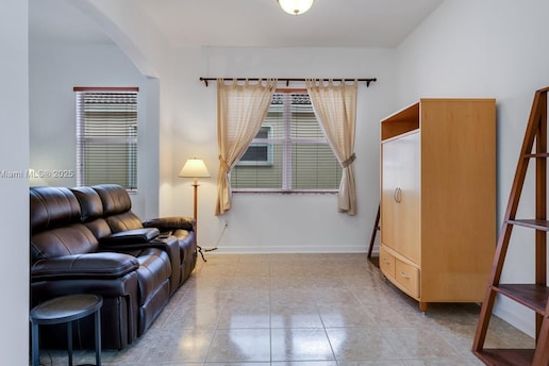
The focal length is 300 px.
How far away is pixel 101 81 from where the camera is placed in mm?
4140

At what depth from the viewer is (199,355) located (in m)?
1.87

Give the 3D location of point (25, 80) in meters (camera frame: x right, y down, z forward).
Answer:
(-0.99, -0.41, 1.19)

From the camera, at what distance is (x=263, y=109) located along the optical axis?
4.09m

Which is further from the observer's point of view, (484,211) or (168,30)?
(168,30)

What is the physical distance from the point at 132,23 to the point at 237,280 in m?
2.82

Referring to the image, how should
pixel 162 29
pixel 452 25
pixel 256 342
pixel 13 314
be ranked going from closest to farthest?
pixel 13 314 < pixel 256 342 < pixel 452 25 < pixel 162 29

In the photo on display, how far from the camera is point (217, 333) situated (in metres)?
2.12

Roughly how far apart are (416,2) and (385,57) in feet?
3.79

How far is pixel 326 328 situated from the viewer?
2.19 metres

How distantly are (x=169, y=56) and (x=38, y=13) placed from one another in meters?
1.41

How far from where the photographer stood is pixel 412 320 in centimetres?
231

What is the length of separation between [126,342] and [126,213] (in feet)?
5.54

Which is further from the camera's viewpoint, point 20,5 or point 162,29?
point 162,29

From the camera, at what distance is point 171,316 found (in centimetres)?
238

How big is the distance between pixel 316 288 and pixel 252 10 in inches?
117

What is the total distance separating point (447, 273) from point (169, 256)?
2268 mm

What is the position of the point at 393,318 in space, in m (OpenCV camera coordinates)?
(0.92, 1.05, 2.34)

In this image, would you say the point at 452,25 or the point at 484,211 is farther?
the point at 452,25

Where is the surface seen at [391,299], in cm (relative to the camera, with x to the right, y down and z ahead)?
(105, 104, 270)

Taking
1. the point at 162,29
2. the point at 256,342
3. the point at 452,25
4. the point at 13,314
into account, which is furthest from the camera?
the point at 162,29

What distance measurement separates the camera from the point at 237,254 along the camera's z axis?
163 inches

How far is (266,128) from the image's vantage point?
4265 millimetres
